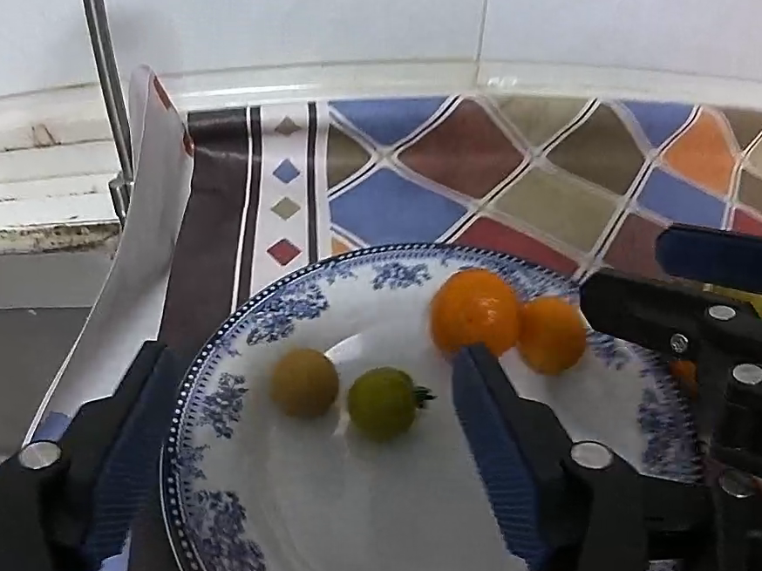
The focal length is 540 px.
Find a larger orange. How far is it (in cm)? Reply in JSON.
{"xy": [473, 308], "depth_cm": 21.3}
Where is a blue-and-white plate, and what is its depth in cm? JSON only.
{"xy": [357, 567], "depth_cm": 15.7}
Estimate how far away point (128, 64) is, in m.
0.333
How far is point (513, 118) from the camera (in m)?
0.349
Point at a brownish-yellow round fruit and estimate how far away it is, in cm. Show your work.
Pixel: (303, 386)
Edges: (272, 376), (339, 390)
Apparent size = sqrt((339 - 272)^2 + (390 - 376)^2) = 68 px
Physical size ≈ 2.7 cm
Depth = focal length * physical size / apparent size = 540 * 2.7 / 68 = 21.4 cm
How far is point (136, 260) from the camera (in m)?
0.242
